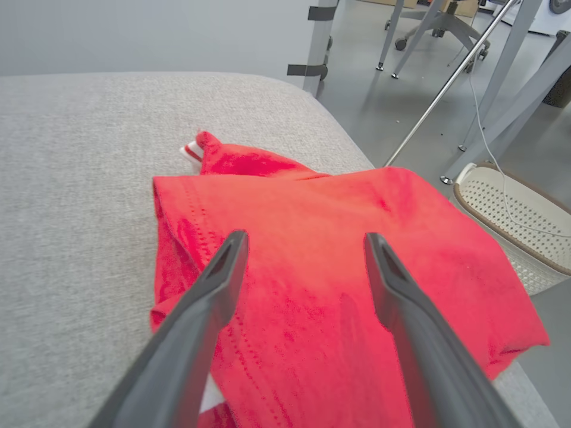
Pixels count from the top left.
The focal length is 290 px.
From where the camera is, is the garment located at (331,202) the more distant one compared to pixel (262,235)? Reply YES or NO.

YES

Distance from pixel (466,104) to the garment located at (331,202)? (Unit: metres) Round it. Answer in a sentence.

The real-world distance between the garment located at (331,202) and pixel (466,104) is approximately 1.84m.

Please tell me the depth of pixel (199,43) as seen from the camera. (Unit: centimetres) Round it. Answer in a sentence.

Along the camera's viewing axis, pixel (199,43) is 47cm out.

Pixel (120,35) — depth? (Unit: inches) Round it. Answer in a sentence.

Pixel (120,35) lies at roughly 17in from the camera.

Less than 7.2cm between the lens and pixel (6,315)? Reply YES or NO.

NO

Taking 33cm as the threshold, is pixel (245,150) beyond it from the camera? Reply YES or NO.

NO

